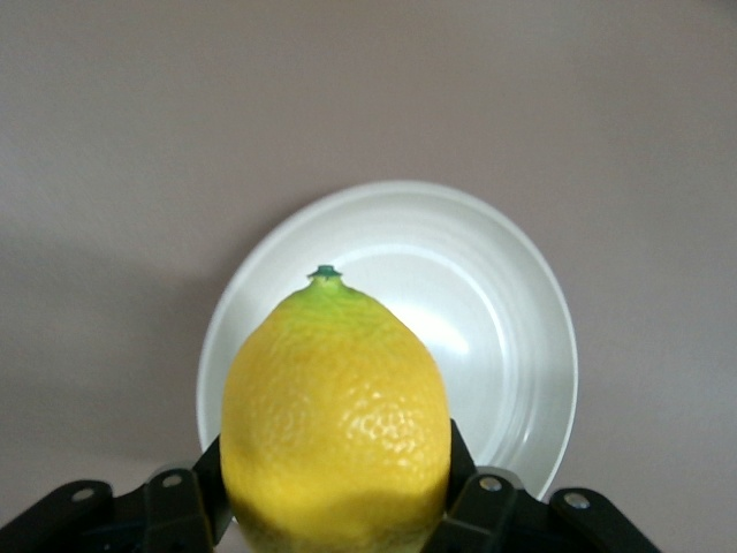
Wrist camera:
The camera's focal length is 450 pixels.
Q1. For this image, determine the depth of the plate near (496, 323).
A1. The plate near (496, 323) sits about 9.7 inches away.

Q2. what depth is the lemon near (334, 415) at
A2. Its depth is about 3.9 inches.

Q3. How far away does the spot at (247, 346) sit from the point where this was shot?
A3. 4.5 inches from the camera.

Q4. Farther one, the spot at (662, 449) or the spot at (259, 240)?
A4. I'd go with the spot at (662, 449).

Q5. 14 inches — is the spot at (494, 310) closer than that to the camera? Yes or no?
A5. yes

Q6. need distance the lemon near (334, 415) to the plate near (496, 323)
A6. approx 6.6 inches

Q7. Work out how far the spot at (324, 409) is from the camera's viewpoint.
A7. Around 3.9 inches.

